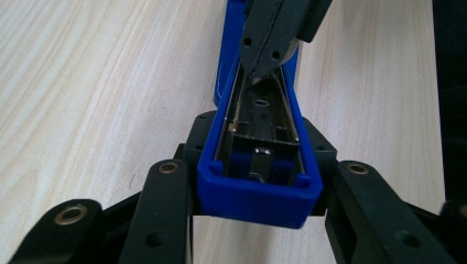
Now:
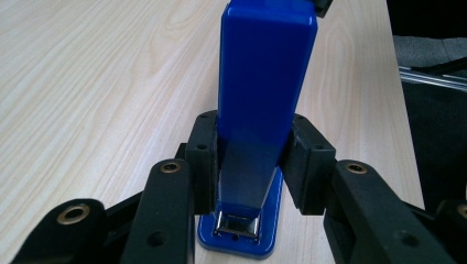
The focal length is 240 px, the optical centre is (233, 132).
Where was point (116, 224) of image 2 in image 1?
on the gripper
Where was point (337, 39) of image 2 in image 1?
out of view
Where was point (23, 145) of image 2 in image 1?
[19, 24]
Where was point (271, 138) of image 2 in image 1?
moved
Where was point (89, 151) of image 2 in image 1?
[93, 28]
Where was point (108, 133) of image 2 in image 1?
[110, 11]
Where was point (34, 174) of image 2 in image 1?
[39, 51]
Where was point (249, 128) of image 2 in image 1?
moved
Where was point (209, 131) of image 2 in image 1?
on the gripper
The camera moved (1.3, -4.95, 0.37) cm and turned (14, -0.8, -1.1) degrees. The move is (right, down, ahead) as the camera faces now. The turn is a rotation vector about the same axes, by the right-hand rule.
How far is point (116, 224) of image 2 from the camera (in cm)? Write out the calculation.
Same point in image 1: it moves with the camera, so can't triangulate
Depth ≈ 6.3 cm
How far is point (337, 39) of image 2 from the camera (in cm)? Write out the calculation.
Same point in image 1: out of view, so can't triangulate
Depth ≈ 27.9 cm
